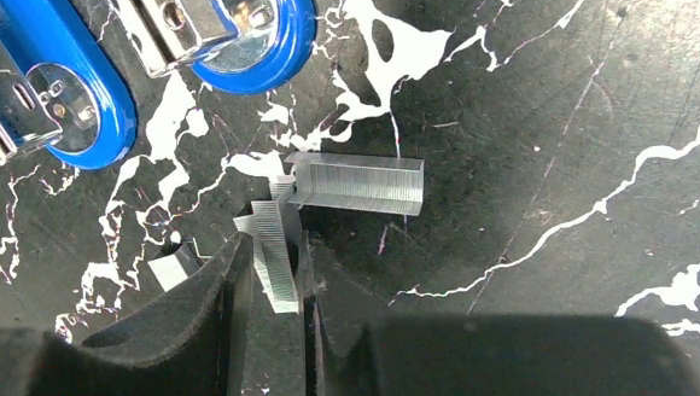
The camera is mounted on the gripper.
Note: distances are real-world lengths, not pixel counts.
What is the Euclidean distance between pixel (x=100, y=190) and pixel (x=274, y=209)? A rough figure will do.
0.07 meters.
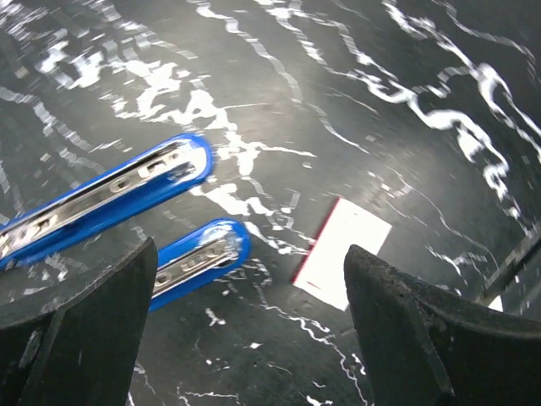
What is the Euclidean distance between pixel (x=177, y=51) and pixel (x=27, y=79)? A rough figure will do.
0.11 meters.
